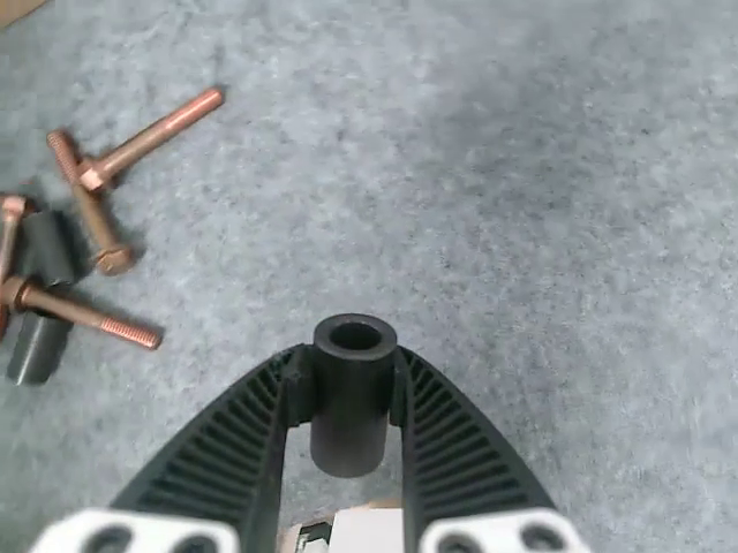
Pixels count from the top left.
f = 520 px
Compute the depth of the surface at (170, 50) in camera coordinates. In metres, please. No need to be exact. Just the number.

0.25

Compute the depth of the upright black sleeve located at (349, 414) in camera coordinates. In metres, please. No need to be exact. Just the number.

0.12

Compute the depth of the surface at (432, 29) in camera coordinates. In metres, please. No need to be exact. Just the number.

0.25

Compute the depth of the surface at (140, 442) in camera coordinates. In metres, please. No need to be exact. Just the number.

0.26

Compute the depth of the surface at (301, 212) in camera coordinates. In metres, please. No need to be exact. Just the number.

0.26

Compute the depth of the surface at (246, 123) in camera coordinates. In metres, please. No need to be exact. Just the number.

0.25

